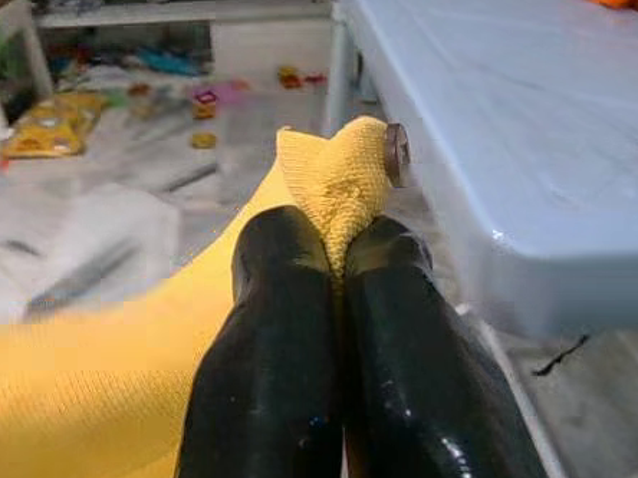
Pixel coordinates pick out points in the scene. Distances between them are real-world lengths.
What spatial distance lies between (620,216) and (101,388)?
23.3 cm

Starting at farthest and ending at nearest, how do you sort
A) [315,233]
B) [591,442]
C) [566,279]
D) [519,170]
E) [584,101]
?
1. [591,442]
2. [584,101]
3. [519,170]
4. [566,279]
5. [315,233]

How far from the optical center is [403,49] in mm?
448

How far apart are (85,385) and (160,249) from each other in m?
1.311

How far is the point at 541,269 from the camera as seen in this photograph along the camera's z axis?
0.796ft

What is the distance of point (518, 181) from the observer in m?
0.288

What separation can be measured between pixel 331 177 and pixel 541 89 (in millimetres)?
329

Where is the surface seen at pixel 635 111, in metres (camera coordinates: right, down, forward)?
(0.186, -0.076, 0.348)

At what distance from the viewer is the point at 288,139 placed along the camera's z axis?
0.336 feet

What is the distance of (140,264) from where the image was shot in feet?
4.335

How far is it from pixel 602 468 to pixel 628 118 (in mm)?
855

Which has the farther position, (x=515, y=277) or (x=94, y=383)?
(x=515, y=277)

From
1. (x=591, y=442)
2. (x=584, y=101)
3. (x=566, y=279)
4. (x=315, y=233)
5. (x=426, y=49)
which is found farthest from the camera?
(x=591, y=442)

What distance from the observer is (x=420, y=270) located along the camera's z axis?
0.078 metres

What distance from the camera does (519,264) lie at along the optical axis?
25.0 centimetres

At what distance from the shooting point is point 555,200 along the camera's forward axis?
271 millimetres

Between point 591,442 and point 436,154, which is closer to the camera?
point 436,154

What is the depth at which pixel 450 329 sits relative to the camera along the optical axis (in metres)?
0.065

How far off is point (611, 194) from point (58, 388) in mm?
253

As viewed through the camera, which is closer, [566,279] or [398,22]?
[566,279]

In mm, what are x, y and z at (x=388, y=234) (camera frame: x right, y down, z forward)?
(10, -1, 86)

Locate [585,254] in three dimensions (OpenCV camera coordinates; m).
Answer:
(0.105, 0.006, 0.236)
